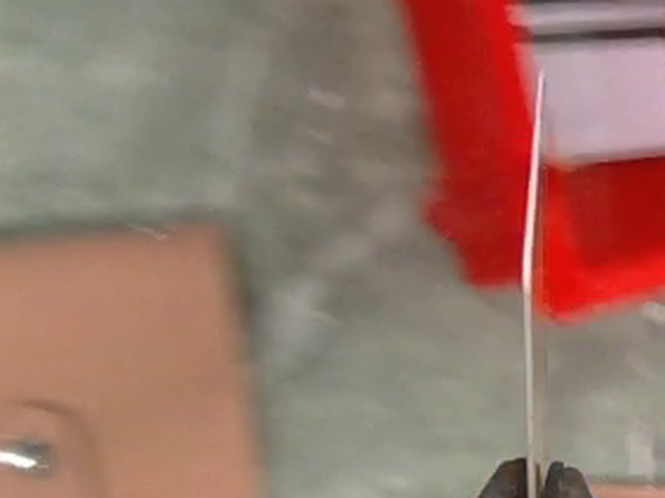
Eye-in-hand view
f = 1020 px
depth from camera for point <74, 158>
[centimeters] 29.5 cm.
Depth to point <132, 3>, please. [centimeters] 30.2 cm.
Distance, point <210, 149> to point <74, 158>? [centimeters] 3.5 cm.
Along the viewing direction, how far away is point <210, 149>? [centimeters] 30.3 cm.
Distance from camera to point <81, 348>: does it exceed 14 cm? Yep.
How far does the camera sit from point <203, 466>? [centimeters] 27.4 cm.
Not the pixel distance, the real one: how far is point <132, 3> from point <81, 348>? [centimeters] 9.6 cm.
